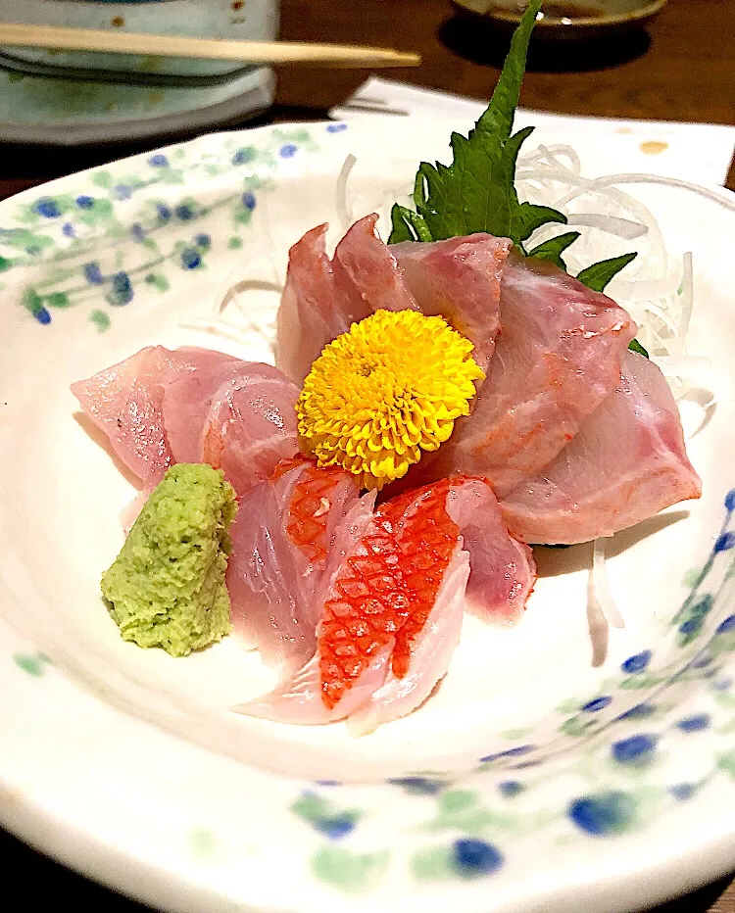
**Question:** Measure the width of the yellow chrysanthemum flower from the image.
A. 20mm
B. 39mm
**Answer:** B.

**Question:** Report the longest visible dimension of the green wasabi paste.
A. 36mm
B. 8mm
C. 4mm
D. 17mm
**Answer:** A.

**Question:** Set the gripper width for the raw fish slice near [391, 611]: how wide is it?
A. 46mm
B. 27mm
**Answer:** B.

